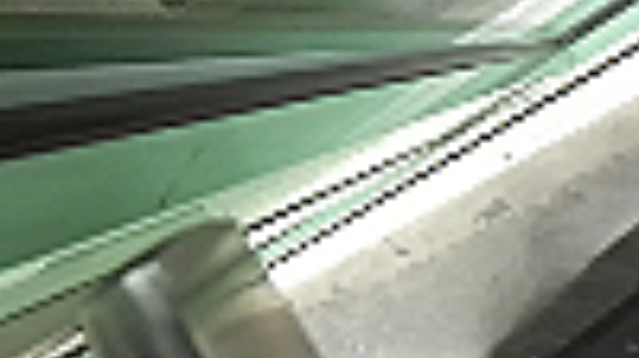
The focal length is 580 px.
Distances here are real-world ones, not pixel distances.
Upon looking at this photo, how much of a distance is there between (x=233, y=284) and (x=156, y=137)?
1.56 inches

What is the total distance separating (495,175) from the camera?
113.1 centimetres

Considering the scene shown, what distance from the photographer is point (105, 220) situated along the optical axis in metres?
0.127

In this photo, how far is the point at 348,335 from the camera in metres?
1.350

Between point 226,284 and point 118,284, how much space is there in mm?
22

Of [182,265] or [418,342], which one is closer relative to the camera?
[182,265]

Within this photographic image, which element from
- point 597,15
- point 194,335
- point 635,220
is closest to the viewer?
point 194,335

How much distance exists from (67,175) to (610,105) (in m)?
1.039

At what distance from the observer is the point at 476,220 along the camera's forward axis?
1165mm

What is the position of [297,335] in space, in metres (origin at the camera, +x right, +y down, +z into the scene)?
(-0.005, 0.031, 0.117)

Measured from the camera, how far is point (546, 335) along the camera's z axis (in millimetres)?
1133

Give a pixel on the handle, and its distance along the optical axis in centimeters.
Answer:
(214, 329), 10.3 centimeters

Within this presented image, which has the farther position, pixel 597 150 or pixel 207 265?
pixel 597 150

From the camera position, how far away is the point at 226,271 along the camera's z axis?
12.0 centimetres

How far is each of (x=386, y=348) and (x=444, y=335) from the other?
0.442ft

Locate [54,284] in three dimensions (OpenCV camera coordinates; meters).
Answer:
(-0.071, 0.029, 0.149)

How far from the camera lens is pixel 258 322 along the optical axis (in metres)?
0.109

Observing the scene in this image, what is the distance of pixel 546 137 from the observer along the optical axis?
107.0 cm
